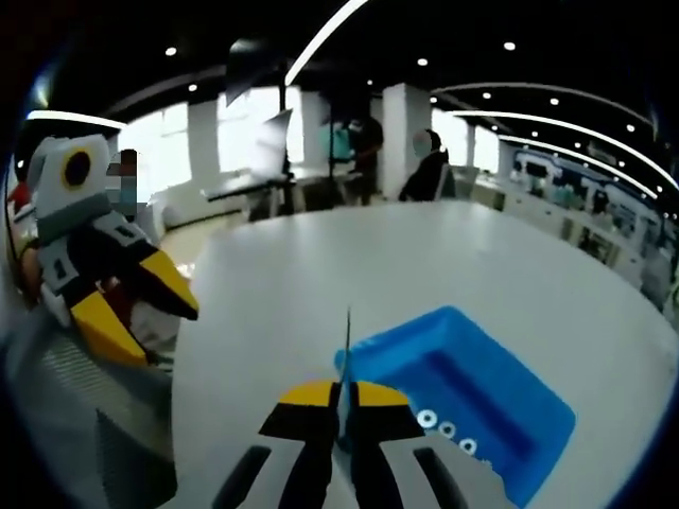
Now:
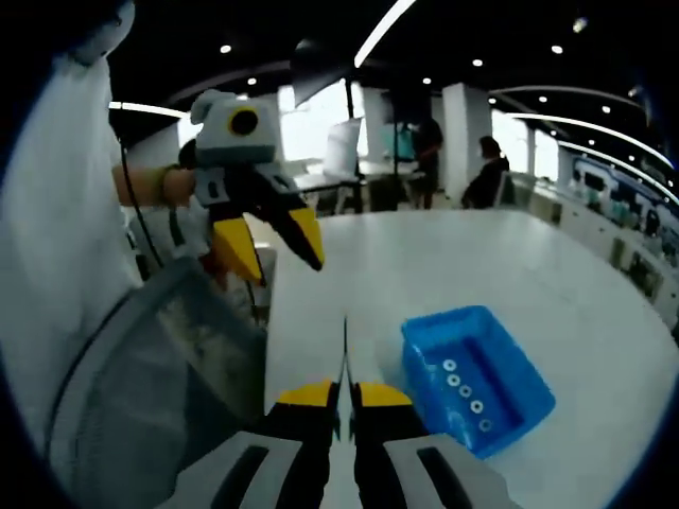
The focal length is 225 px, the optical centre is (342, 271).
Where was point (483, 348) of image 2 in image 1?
[459, 364]
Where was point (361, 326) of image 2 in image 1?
[289, 354]
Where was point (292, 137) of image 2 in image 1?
[229, 147]
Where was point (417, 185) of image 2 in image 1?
[353, 186]
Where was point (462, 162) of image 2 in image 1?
[400, 161]
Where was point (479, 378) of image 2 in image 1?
[459, 406]
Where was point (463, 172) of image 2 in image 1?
[401, 170]
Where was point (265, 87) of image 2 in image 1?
[206, 94]
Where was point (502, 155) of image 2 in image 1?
[442, 149]
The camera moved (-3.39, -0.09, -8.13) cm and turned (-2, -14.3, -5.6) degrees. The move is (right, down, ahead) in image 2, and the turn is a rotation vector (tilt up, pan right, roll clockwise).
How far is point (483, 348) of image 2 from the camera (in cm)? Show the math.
In image 1: (459, 364)
Lens distortion: too large to triangulate
Estimated depth ≈ 23.7 cm
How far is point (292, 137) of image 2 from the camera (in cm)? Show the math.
In image 1: (229, 147)
Lens distortion: too large to triangulate
Estimated depth ≈ 328.6 cm
